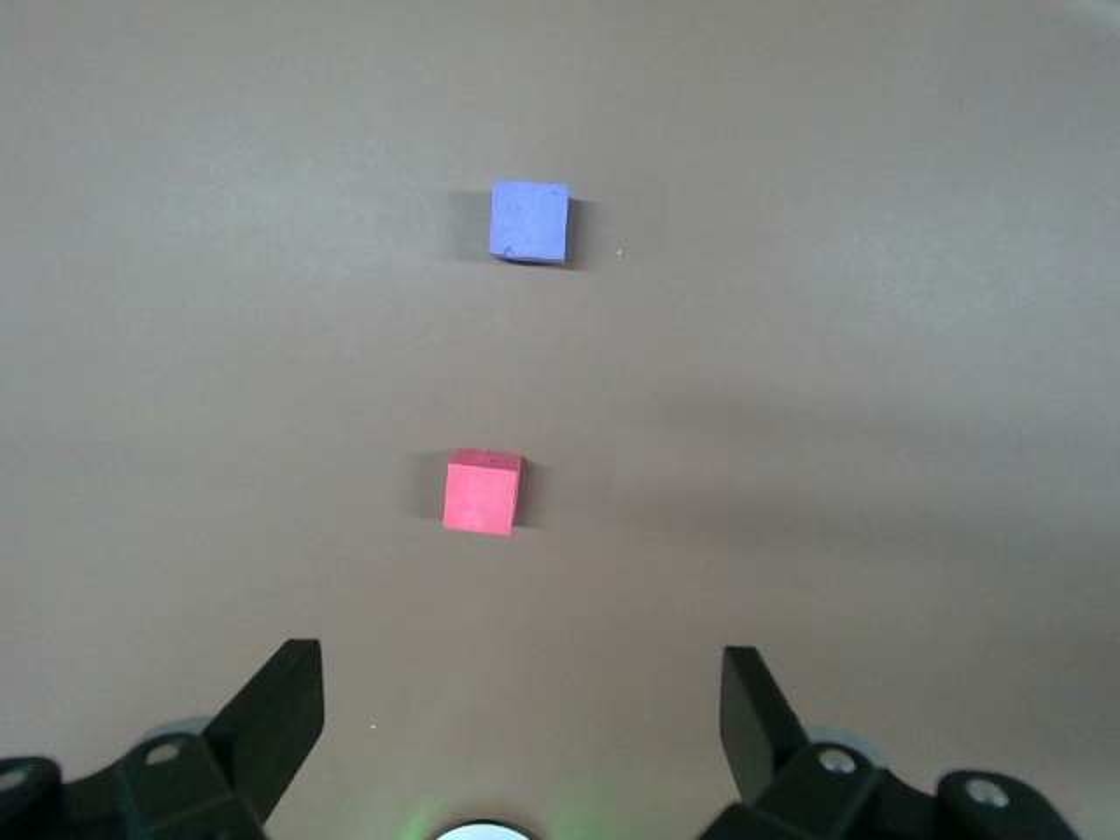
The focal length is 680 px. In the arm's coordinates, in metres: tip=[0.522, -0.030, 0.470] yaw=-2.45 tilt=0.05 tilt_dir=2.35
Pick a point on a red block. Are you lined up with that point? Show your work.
Red block: pixel (480, 503)
Where the gripper would land: (552, 422)
Gap right in the picture ≈ -0.064 m
Gap up in the picture ≈ -0.063 m
Picture right, in the arm's axes = (cos(yaw), sin(yaw)) = (cos(-2.45), sin(-2.45)) = (-0.770, -0.638)
Picture up, in the arm's axes = (-sin(yaw), cos(yaw)) = (0.638, -0.770)
Move = gap right × picture right + gap up × picture up = -0.064 × (-0.770, -0.638) + (-0.063) × (0.638, -0.770) = (0.009, 0.089) m
Target = tip + move = (0.522, -0.030) + (0.009, 0.089) = (0.531, 0.059) m
Length of the move = √(0.009² + 0.089²) = 0.089 m
Lined up (within 0.02 m)? 0.089 ≥ 0.02, so no
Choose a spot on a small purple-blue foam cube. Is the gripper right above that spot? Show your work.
Small purple-blue foam cube: pixel (527, 210)
Where the gripper would land: (552, 422)
Gap right in the picture ≈ -0.016 m
Gap up in the picture ≈ 0.180 m
Picture right, in the arm's axes = (cos(yaw), sin(yaw)) = (cos(-2.45), sin(-2.45)) = (-0.770, -0.638)
Picture up, in the arm's axes = (-sin(yaw), cos(yaw)) = (0.638, -0.770)
Move = gap right × picture right + gap up × picture up = -0.016 × (-0.770, -0.638) + 0.180 × (0.638, -0.770) = (0.127, -0.128) m
Target = tip + move = (0.522, -0.030) + (0.127, -0.128) = (0.649, -0.158) m
Length of the move = √(0.127² + (-0.128)²) = 0.180 m
Lined up (within 0.02 m)? 0.180 ≥ 0.02, so no
